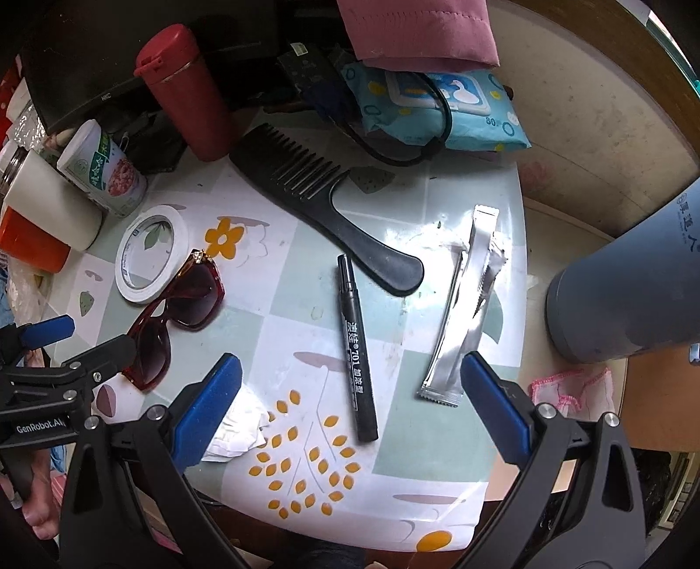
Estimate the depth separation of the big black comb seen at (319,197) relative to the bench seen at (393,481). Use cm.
6.8
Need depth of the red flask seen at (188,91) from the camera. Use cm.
16.0
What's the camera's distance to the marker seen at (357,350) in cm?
17.2
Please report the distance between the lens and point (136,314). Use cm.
20.0
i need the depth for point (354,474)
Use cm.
15.6
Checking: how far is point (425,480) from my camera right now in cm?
15.1
